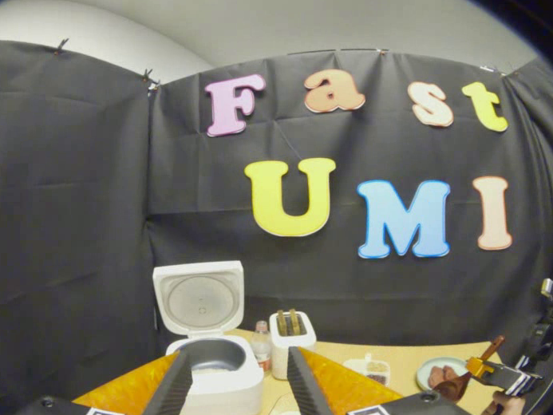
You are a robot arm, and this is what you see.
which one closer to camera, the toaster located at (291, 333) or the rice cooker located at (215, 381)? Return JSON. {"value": "rice cooker"}
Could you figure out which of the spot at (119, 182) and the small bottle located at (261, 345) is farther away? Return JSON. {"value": "spot at (119, 182)"}
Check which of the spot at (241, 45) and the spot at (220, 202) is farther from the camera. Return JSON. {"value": "spot at (241, 45)"}
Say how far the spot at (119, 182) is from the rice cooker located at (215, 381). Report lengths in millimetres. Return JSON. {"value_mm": 1009}
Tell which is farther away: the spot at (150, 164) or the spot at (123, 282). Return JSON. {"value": "spot at (150, 164)"}
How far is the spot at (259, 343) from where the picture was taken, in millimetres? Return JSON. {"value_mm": 669}
